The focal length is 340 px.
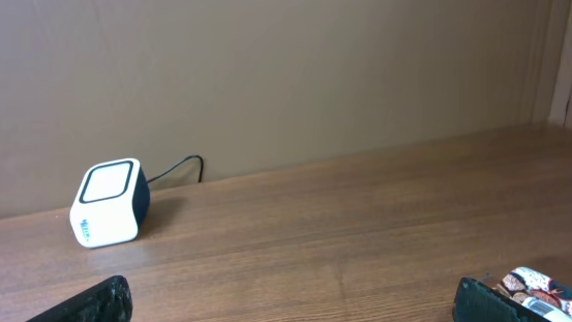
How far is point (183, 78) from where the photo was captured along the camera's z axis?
1.876 feet

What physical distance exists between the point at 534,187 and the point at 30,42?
2.543ft

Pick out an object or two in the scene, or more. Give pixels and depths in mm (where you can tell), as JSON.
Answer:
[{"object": "packet", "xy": [559, 294], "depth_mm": 265}, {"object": "thin cable", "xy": [201, 166]}]

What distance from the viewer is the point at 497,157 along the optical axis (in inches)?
21.22

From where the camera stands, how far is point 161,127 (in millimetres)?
603

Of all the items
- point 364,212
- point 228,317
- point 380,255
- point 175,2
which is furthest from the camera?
point 175,2

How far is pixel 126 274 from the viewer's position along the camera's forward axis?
1.383 ft

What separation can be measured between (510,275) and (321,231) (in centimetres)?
21.2

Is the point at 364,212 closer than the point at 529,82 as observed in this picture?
Yes

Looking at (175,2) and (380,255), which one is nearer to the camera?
(380,255)

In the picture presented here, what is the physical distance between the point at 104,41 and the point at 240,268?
420 millimetres

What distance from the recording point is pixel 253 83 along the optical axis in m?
0.58

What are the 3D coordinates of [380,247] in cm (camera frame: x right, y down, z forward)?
(11.0, 10.2, 38.9)

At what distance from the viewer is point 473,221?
15.89 inches

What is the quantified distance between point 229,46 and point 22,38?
0.32 meters

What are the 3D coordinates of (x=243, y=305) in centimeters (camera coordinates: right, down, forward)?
(-4.4, 14.9, 34.2)

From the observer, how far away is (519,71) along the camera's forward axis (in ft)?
1.99

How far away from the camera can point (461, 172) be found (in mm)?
513
